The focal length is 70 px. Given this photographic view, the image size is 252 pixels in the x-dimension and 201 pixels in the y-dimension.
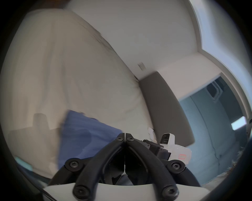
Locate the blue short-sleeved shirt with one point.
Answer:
(84,137)

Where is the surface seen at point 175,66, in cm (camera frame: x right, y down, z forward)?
(109.2, -75.3, 128.7)

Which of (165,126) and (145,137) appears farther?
(165,126)

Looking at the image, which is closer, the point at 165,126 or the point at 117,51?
the point at 165,126

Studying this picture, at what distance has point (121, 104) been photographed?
51.9 centimetres

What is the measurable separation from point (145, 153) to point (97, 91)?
35.8 cm

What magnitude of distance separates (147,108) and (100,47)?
1.10 m

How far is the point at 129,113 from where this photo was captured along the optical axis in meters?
0.56

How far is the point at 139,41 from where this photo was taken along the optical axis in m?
1.02

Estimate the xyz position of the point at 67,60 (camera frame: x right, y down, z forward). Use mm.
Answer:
(-270, -188, 243)

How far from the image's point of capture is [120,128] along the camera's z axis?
38.8 centimetres

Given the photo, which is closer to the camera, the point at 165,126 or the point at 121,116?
the point at 121,116

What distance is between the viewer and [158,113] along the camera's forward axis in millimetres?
1045

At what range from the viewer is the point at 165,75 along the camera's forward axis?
4.454 ft

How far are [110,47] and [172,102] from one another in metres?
1.30

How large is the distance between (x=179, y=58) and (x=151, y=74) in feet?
2.70

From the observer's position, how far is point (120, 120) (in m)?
0.42

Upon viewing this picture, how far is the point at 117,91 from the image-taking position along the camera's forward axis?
0.56 m
